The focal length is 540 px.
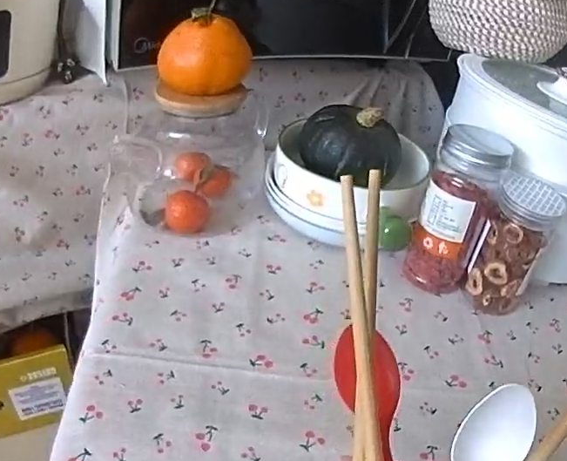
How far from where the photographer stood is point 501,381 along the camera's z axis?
0.39 m

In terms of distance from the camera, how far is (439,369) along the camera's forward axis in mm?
399

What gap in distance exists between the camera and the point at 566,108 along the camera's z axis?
45.3 centimetres

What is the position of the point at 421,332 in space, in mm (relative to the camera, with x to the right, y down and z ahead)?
(116, 84, 431)

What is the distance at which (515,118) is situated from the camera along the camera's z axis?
430mm

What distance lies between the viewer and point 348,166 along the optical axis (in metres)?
0.49

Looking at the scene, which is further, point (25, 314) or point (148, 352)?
point (25, 314)

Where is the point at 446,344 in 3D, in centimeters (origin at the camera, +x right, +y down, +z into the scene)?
(13.5, 9.3, 42.1)

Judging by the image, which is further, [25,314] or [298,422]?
[25,314]

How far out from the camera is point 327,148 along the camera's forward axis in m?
0.49

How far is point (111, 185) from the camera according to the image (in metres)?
0.57

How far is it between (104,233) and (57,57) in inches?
9.13

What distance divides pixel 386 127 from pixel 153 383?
0.32 meters

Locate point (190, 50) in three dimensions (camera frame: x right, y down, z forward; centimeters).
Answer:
(-8.2, -15.4, 43.3)

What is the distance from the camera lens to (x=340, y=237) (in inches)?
19.16

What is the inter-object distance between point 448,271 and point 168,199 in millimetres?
266

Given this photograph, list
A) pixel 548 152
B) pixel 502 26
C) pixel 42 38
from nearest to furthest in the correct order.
pixel 548 152 → pixel 502 26 → pixel 42 38

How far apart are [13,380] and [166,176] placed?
34.2 centimetres

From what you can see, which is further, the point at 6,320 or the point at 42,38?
the point at 6,320

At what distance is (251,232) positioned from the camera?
0.52m

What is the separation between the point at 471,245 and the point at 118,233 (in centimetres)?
33.0

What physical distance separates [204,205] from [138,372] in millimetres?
188

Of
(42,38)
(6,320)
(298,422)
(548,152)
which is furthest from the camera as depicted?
(6,320)
